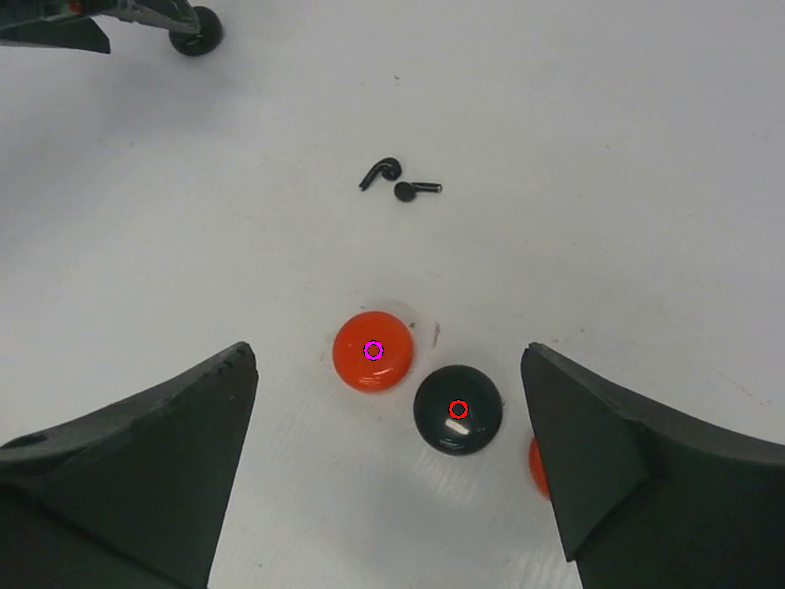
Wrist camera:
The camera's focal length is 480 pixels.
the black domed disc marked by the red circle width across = 0.048 metres
